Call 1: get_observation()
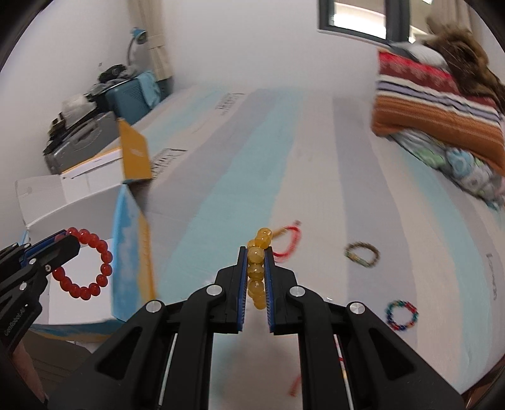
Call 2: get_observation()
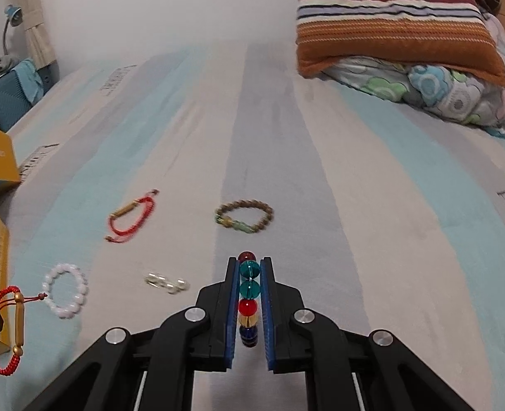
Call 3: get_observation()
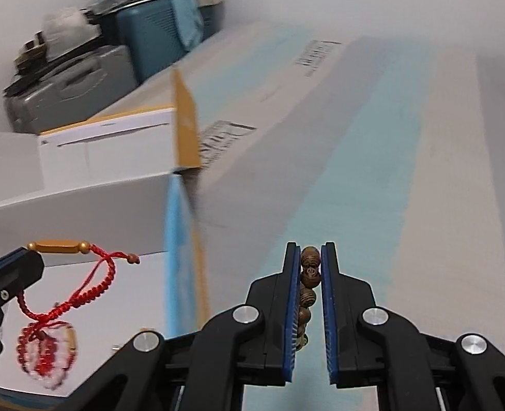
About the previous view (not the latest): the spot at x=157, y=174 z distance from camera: 15.0 inches
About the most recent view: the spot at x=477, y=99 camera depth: 25.4 inches
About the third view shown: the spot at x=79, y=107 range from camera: 33.8 inches
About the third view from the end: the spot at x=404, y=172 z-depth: 19.9 inches
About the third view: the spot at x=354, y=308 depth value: 3.1 inches
